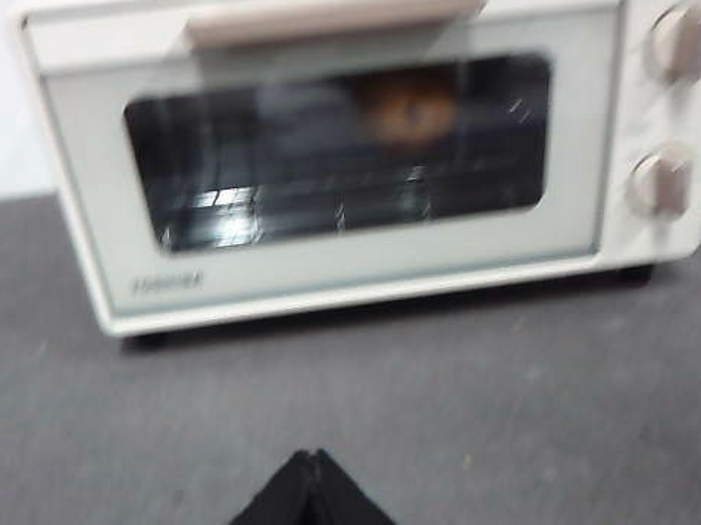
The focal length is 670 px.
**sideways + vertical offset from gripper axis to the cream-white oven at (274,149)**
left by 20 mm; up by 41 mm

**what's the forward distance to the cream-white oven at (274,149) from the fingertips along the tool axis**
263 mm

